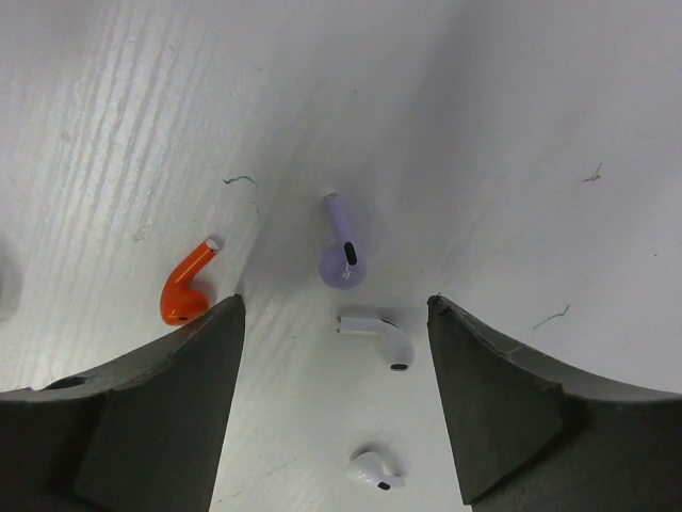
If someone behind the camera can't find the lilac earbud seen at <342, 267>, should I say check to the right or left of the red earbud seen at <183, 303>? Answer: right
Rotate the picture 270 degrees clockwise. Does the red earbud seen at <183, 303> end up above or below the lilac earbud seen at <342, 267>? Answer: below
